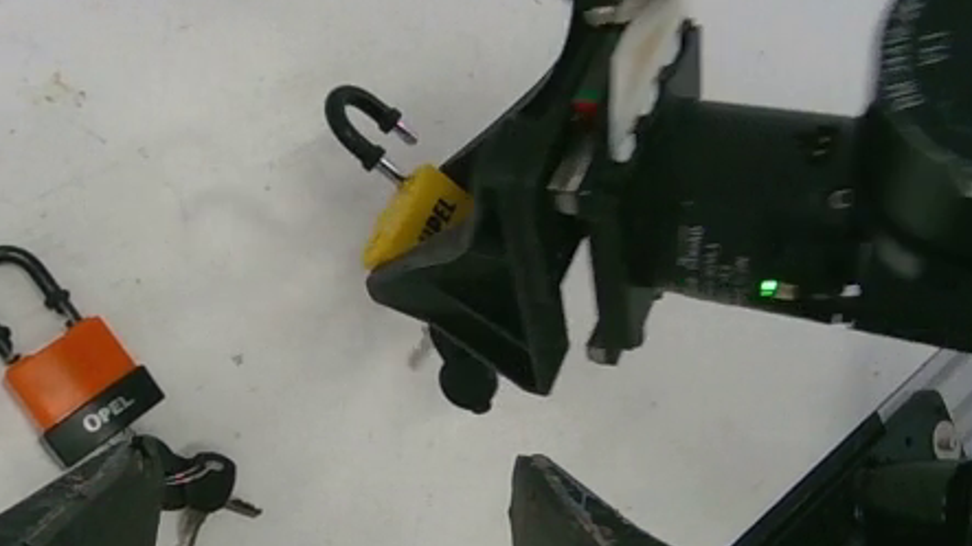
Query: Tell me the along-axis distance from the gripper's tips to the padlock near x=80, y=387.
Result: 13.0 centimetres.
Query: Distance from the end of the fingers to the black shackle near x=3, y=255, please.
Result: 25.0 centimetres.
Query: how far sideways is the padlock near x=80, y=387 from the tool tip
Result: 10.0 centimetres to the left.
